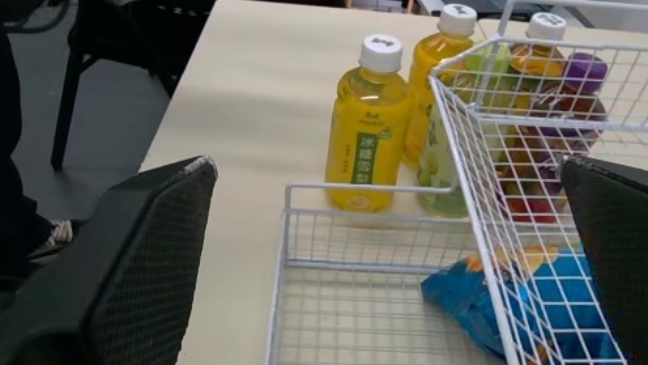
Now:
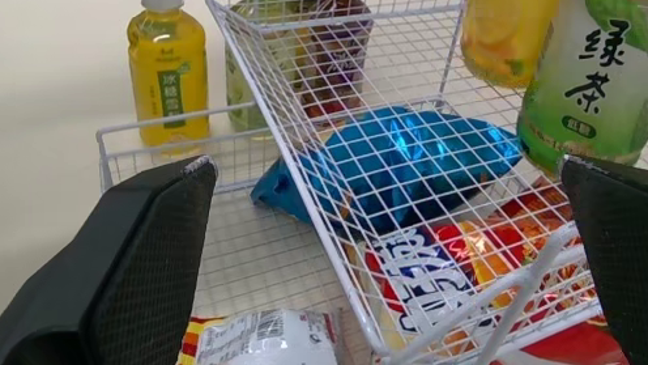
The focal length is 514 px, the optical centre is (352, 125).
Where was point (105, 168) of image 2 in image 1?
[286, 220]
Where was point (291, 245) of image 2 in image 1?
[456, 362]
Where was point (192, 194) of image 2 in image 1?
on the gripper
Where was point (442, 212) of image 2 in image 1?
out of view
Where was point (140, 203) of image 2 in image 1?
on the gripper
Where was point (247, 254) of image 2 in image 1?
[405, 357]
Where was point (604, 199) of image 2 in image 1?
on the gripper
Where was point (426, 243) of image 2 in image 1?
out of view
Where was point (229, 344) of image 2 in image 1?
out of view
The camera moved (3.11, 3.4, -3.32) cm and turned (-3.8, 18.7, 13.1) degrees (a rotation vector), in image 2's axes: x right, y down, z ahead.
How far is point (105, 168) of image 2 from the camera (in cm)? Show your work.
In image 1: (286, 220)
Lens distortion: small
With the camera's turn undone = (286, 220) rotated by (3.8, -18.7, -13.1) degrees = (127, 226)
Shift in y = 226 - 168 = 58 px
Pixels from centre = 226 - 125 = 101 px
Depth = (focal length * move down - pixels from centre * move ahead) / shift = (514 * 3.4 - 101 * (-3.32)) / 58 = (1747.6 - (-335.32)) / 58 = 2082.92 / 58 = 35.9 cm
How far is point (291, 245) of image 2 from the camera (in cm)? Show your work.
In image 1: (456, 362)
Lens distortion: small
With the camera's turn undone = (456, 362) rotated by (3.8, -18.7, -13.1) degrees = (332, 307)
Shift in y = 307 - 245 = 62 px
Pixels from centre = 307 - 125 = 182 px
Depth = (focal length * move down - pixels from centre * move ahead) / shift = (514 * 3.4 - 182 * (-3.32)) / 62 = (1747.6 - (-604.24)) / 62 = 2351.84 / 62 = 37.9 cm
